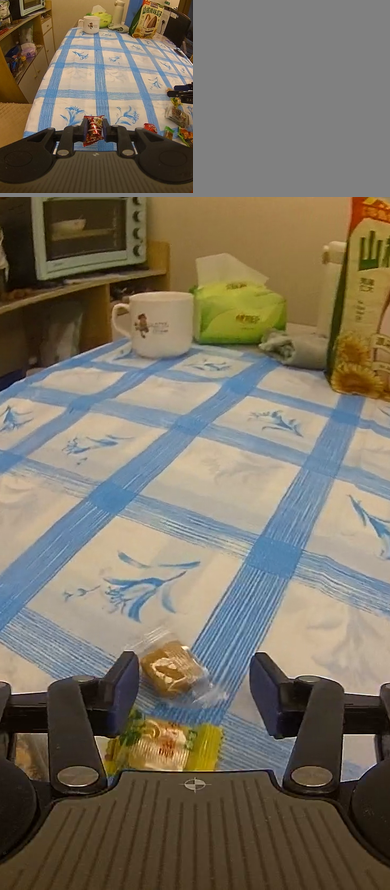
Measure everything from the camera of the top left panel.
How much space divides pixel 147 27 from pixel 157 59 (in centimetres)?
23.3

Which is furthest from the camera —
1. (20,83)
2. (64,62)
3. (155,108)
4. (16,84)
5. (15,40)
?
(15,40)

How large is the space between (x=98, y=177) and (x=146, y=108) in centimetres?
24.0

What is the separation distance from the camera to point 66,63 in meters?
0.322

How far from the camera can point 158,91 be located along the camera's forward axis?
0.288m

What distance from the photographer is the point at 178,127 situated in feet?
0.728

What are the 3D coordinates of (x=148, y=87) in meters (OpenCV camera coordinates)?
(0.148, -0.024, 0.293)

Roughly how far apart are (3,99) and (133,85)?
96.0cm

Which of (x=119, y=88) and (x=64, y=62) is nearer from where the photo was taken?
(x=119, y=88)

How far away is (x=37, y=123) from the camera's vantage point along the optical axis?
7.85 inches

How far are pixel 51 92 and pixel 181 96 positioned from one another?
31.9 cm

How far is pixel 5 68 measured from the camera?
0.484 meters

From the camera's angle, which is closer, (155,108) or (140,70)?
(155,108)

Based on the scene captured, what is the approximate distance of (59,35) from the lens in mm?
1191

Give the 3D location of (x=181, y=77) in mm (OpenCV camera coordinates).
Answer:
(363, -80, 363)

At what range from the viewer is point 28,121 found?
0.200 m

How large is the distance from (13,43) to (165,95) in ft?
4.416

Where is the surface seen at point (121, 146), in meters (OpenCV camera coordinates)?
(0.016, 0.033, 0.067)

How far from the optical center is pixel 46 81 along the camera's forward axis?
0.890 feet

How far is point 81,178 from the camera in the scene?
0.137 feet

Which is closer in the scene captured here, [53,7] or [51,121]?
[51,121]

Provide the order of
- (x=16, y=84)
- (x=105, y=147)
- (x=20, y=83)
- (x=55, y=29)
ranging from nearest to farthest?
(x=105, y=147) < (x=16, y=84) < (x=20, y=83) < (x=55, y=29)

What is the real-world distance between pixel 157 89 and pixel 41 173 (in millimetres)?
332
